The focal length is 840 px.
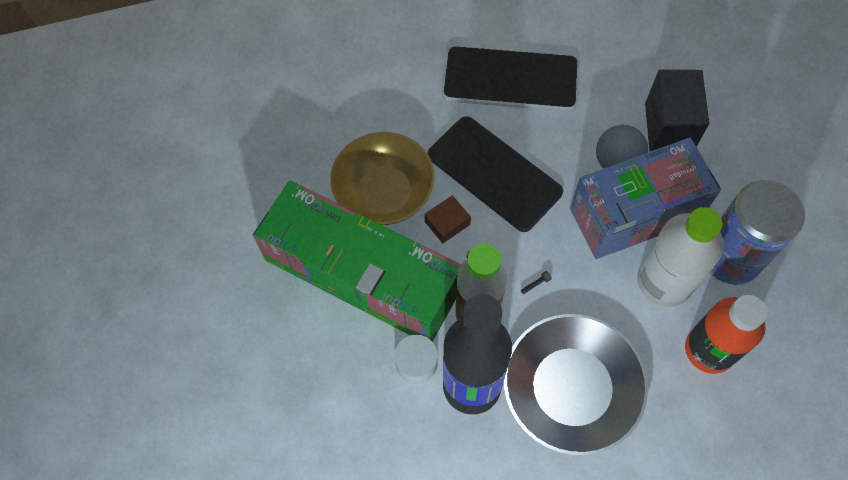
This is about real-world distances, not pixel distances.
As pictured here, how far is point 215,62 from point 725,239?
0.62m

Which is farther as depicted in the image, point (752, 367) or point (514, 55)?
point (514, 55)

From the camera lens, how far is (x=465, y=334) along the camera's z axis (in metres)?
0.67

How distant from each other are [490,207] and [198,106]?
370mm

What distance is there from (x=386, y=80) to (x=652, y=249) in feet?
1.25

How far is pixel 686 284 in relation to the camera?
0.83 metres

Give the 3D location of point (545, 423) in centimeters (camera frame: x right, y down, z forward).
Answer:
(12.1, 18.2, 83.3)

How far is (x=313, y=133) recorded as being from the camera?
0.98 m

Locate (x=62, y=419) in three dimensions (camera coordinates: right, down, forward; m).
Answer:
(-0.367, 0.182, 0.852)

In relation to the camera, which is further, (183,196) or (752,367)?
(183,196)

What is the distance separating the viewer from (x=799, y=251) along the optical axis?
91.3 cm

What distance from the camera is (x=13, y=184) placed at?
3.156 ft

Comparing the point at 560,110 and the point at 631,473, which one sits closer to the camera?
the point at 631,473

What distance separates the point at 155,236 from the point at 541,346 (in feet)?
1.44

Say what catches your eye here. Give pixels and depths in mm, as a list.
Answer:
- box [641,196]: 858 mm

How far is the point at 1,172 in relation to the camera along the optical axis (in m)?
0.97

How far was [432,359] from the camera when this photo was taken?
841 millimetres

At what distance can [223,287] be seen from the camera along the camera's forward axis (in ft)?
2.98
